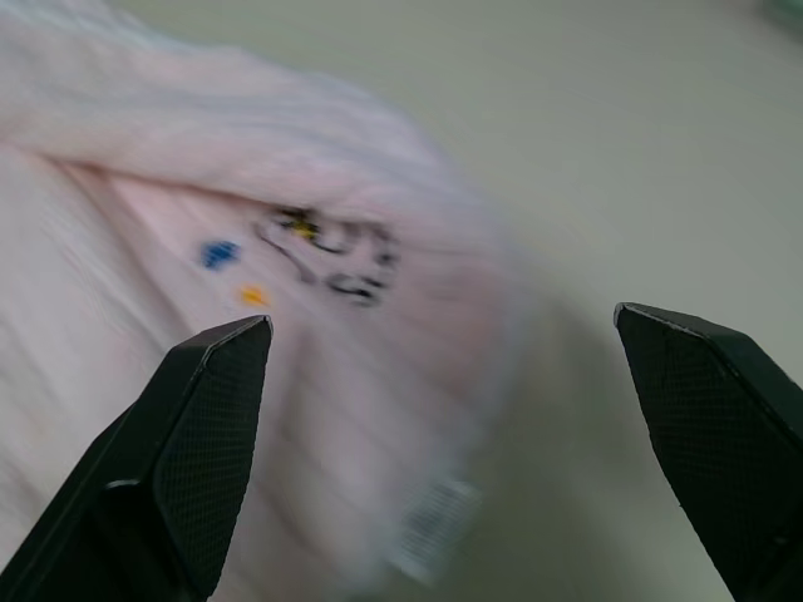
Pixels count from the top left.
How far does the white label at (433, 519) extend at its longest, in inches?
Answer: about 0.9 inches
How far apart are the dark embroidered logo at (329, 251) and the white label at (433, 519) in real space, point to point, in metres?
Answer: about 0.079 metres
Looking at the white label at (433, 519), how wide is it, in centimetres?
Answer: about 1.1 centimetres
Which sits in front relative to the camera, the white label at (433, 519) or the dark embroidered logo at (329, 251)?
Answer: the white label
